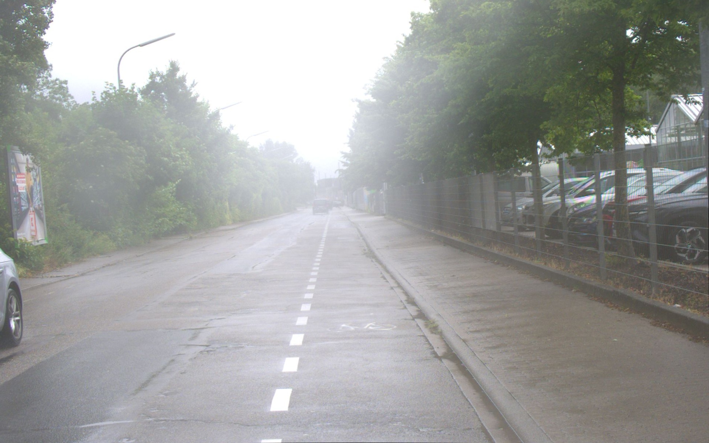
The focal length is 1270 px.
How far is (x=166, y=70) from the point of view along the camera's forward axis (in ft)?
234

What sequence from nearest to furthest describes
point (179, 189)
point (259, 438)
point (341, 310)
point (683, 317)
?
1. point (259, 438)
2. point (683, 317)
3. point (341, 310)
4. point (179, 189)

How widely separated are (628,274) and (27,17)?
25.7m

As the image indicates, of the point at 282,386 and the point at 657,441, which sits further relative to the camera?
the point at 282,386

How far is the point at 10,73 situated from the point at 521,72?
19.8 m

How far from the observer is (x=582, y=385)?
9.13 metres

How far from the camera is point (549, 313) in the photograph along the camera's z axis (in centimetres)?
1376

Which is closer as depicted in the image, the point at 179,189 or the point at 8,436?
the point at 8,436

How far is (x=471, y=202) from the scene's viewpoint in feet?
109

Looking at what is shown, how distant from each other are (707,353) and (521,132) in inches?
776

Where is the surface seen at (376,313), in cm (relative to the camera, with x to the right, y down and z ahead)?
(30, 120, 1577)

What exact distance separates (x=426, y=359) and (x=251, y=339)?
2822 millimetres

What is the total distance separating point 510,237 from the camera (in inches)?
1018

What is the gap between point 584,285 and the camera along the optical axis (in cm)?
1610

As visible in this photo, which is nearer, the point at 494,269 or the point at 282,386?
the point at 282,386

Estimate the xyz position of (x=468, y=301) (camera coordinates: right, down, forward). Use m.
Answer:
(1.48, 1.07, 16.19)

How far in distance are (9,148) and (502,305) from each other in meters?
22.7

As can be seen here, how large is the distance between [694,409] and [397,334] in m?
5.61

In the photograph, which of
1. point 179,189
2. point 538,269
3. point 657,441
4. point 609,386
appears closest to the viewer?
point 657,441

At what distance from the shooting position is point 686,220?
1232cm

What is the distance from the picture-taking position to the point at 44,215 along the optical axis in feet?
121

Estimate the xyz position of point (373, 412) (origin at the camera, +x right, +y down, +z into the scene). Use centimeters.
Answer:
(15, 134, 867)

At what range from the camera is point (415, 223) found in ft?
175
